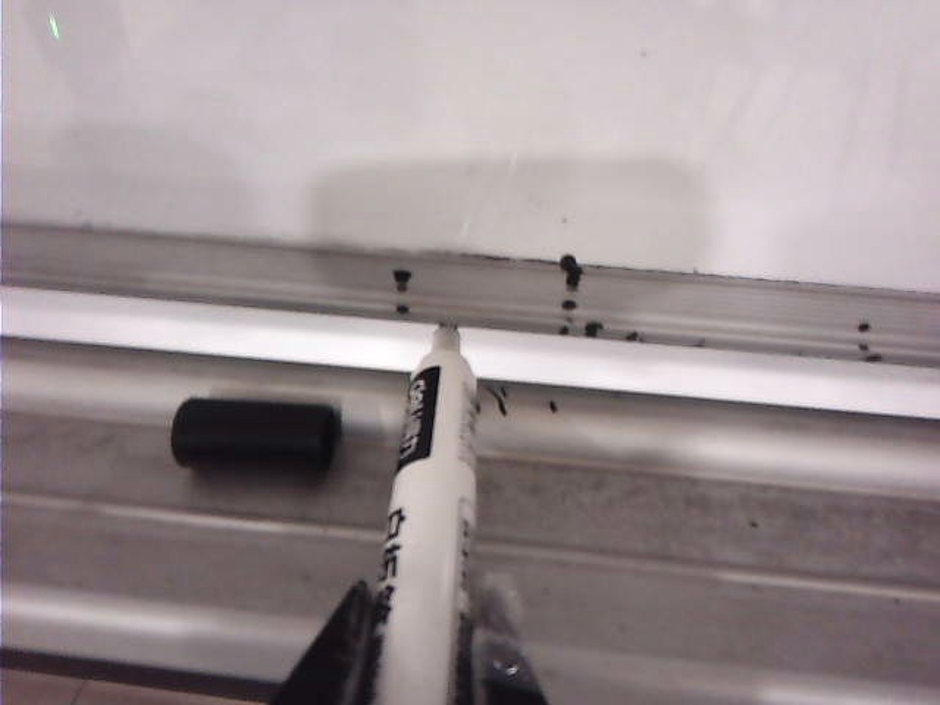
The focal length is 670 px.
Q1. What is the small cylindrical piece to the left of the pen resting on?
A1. It is resting on the grey metal ledge below the whiteboard.

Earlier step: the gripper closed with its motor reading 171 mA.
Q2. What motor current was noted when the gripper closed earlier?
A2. The motor current noted was 171 mA.

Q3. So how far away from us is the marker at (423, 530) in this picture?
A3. about 10.4 centimeters

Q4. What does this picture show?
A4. A gripper holds an uncapped white marker over a metal ledge below a whiteboard, with a black cap lying to the left.

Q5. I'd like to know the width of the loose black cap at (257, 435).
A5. about 1.7 centimeters

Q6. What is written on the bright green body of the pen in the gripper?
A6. The pen's body is white, not bright green, and its dark lettering is too blurry to read for certain.

